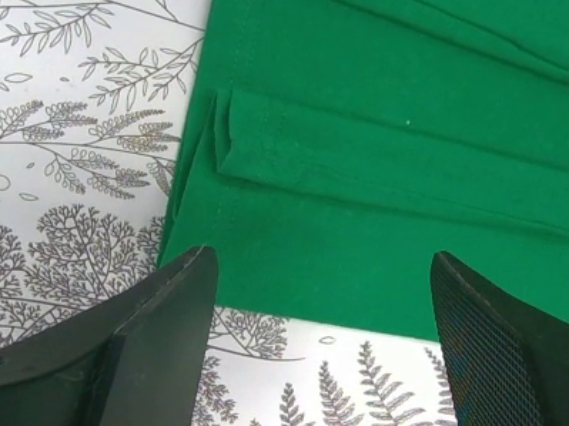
- Sideways, where's the green cloth at (508, 59) compared to the fingertips?
[A] right by 8cm
[B] left by 8cm
- [A] right by 8cm
- How far forward, along the gripper's axis, is the green cloth at (508, 59) from the tips of the jaws?
[A] 12cm
[B] 6cm
- [A] 12cm
